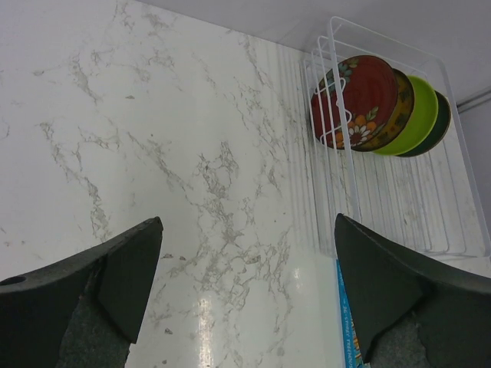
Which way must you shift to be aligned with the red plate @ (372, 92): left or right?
Right
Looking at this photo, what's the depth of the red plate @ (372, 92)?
0.474 metres
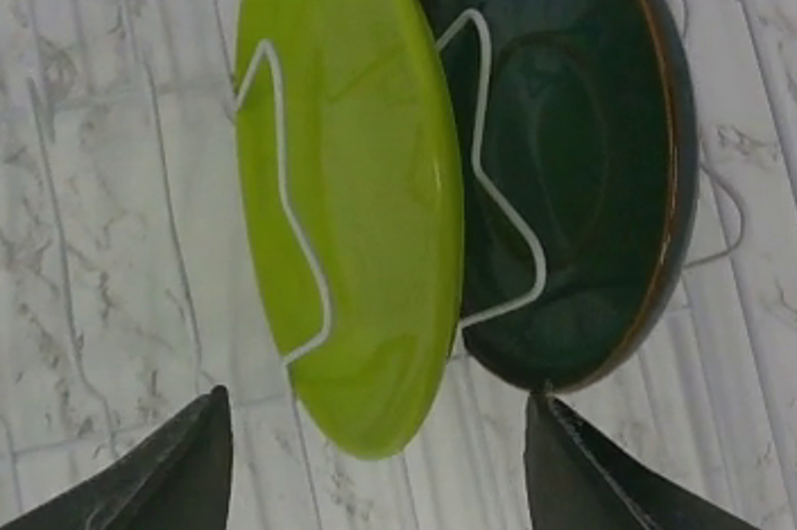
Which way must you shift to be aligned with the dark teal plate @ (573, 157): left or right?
Right
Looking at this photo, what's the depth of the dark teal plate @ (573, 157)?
0.230 metres
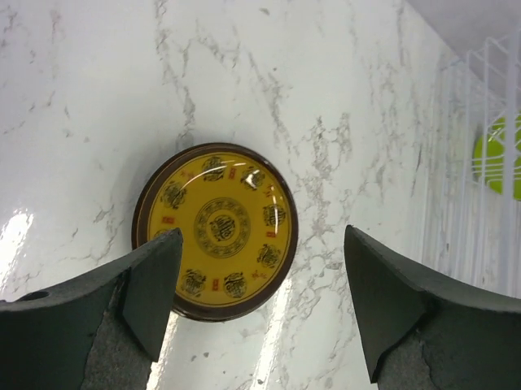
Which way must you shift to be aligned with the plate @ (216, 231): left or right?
Left
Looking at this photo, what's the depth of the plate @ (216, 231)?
0.287 metres
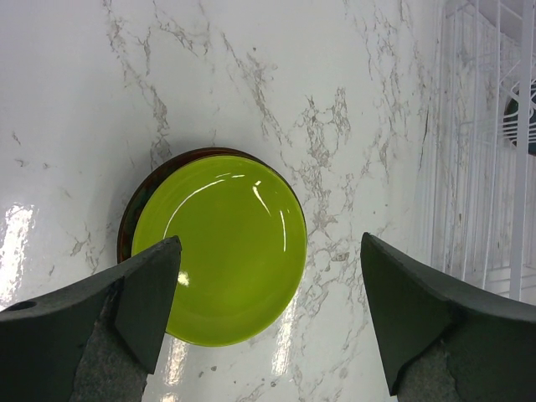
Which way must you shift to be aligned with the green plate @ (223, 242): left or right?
Left
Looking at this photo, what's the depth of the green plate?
0.282 metres
